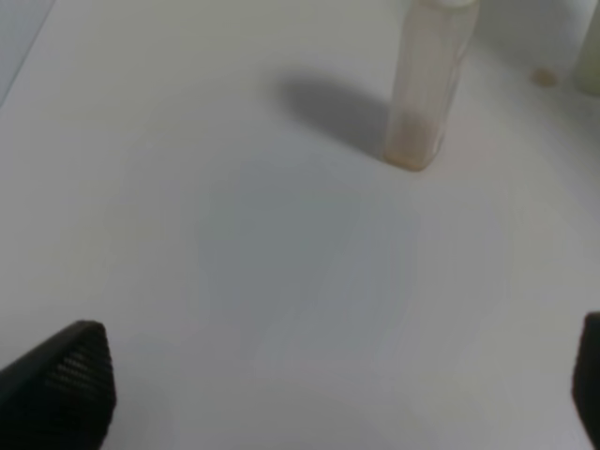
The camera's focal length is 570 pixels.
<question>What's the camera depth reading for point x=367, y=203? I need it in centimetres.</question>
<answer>41.2 cm.</answer>
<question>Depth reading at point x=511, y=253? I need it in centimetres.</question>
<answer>38.2 cm.</answer>
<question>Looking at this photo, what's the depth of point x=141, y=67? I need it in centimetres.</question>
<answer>52.3 cm.</answer>
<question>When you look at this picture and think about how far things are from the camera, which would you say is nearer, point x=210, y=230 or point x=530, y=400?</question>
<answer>Point x=530, y=400.</answer>
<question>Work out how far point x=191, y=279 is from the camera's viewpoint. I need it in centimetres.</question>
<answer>37.1 cm.</answer>
